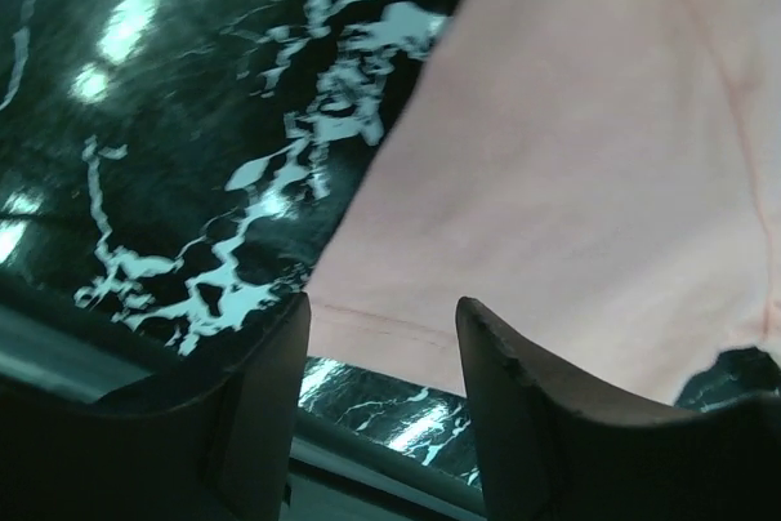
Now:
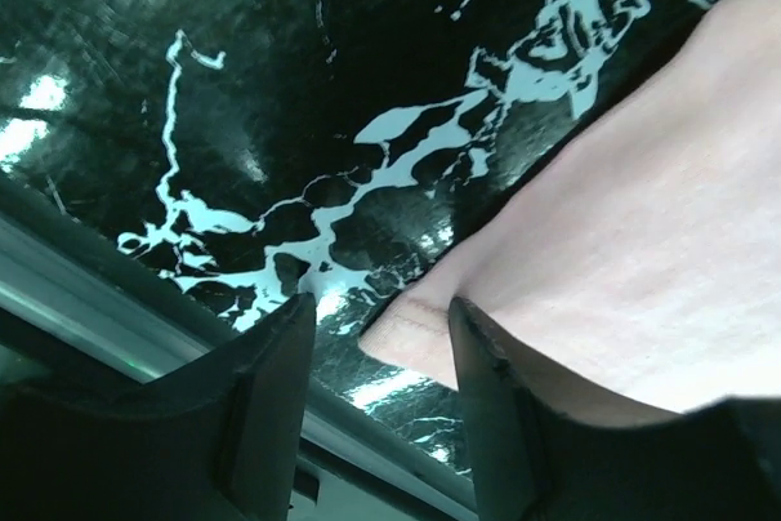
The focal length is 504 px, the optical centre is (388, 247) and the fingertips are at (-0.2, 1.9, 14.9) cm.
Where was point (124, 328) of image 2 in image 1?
[92, 372]
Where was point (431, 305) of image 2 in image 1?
[323, 302]
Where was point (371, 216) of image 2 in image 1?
[257, 241]
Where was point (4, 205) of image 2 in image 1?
out of view
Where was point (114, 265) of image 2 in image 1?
[75, 319]
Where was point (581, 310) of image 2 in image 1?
[438, 283]
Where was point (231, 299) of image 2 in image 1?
[172, 329]
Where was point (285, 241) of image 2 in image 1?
[201, 272]
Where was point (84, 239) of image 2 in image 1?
[49, 302]
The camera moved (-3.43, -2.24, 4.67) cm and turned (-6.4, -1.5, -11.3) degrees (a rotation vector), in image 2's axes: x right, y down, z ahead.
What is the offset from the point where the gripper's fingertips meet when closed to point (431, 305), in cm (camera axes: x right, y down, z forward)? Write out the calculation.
Match in image 1: (323, 302)
Lens distortion: small
Without the rotation = (323, 302) rotated by (6.4, 1.5, 11.3) degrees = (333, 233)
Parallax in x = 333 - 431 = -98 px
Pixels from centre = 333 - 388 = -55 px
Depth = (focal length * move right - pixels from centre * move ahead) / parallax = (504 * (-3.43) - (-55) * 4.67) / (-98) = (-1728.72 - (-256.85)) / (-98) = -1471.87 / (-98) = 15.0 cm
Right of the camera = (x - centre x) * depth / focal length = (431 - 388) * 15.0 / 504 = 1.3 cm
Down from the camera = (y - centre y) * depth / focal length = (305 - 247) * 15.0 / 504 = 1.7 cm
Offset = (right, down, depth) - fingertips = (1.3, 1.7, 15.0) - (-0.2, 1.9, 14.9) = (1.5, -0.2, 0.1) cm
Between the fingers? yes
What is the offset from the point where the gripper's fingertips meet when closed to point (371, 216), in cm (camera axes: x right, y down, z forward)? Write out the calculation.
Match in image 1: (257, 241)
Lens distortion: small
Without the rotation = (257, 241) rotated by (6.4, 1.5, 11.3) degrees = (279, 160)
Parallax in x = 279 - 371 = -92 px
Pixels from centre = 279 - 388 = -109 px
Depth = (focal length * move right - pixels from centre * move ahead) / parallax = (504 * (-3.43) - (-109) * 4.67) / (-92) = (-1728.72 - (-509.03)) / (-92) = -1219.69 / (-92) = 13.3 cm
Right of the camera = (x - centre x) * depth / focal length = (371 - 388) * 13.3 / 504 = -0.4 cm
Down from the camera = (y - centre y) * depth / focal length = (216 - 247) * 13.3 / 504 = -0.8 cm
Offset = (right, down, depth) - fingertips = (-0.4, -0.8, 13.3) - (-0.2, 1.9, 14.9) = (-0.2, -2.7, -1.6) cm
Between the fingers? no
